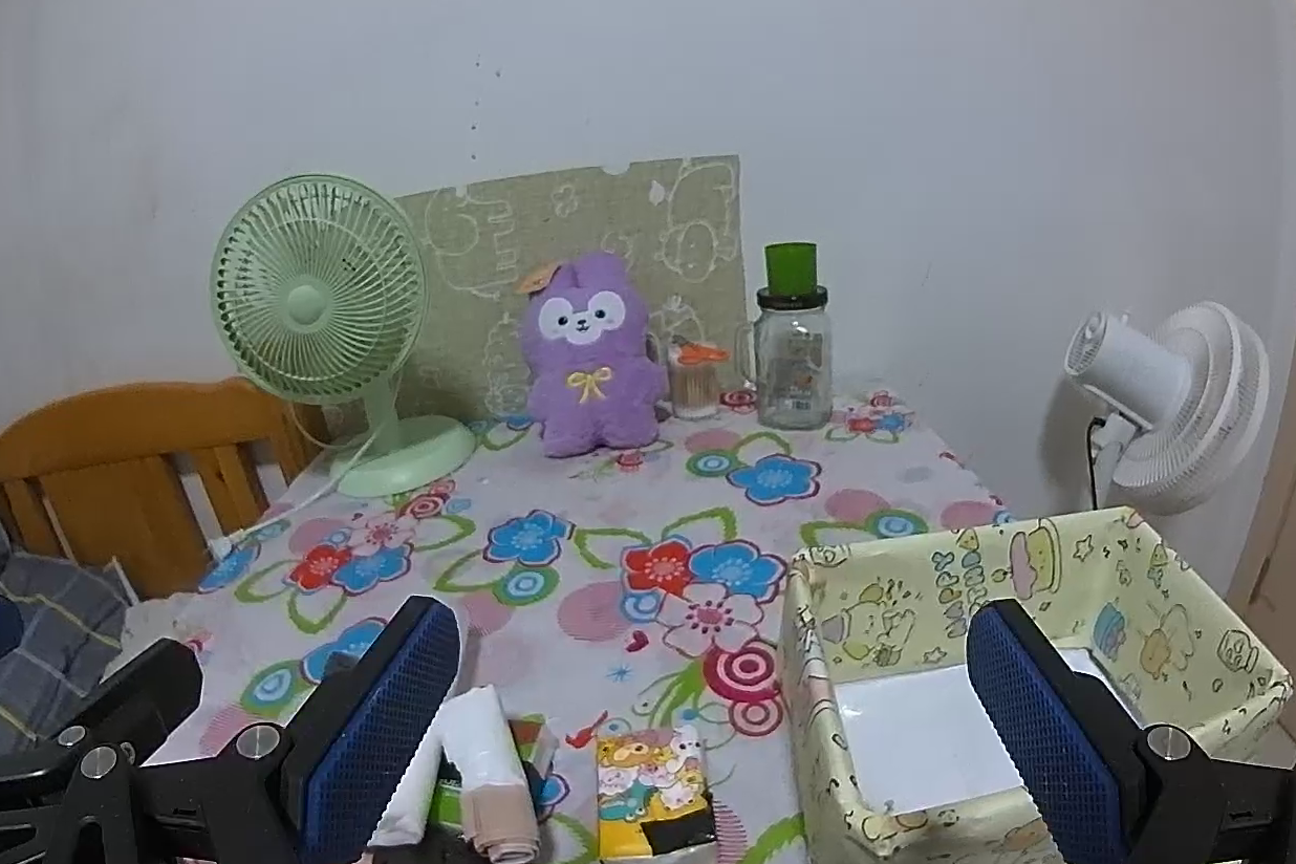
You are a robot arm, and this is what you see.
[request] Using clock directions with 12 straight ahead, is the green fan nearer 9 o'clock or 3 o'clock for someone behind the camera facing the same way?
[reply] 9 o'clock
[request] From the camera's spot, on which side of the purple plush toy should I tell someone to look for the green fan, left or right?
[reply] left
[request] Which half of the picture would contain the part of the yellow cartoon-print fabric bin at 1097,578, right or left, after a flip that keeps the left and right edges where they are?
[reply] right
